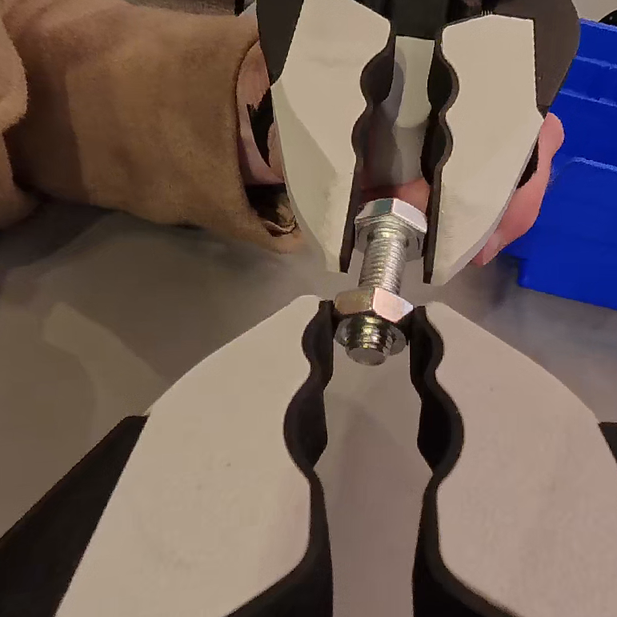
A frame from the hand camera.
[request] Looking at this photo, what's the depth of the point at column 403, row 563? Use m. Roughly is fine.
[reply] 0.27
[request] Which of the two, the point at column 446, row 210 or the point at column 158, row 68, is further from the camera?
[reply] point at column 158, row 68
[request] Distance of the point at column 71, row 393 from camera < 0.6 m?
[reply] yep
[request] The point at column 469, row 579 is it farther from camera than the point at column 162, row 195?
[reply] nope
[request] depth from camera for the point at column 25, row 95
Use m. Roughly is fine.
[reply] 0.32
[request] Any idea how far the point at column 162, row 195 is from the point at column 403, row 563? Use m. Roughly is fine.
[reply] 0.23
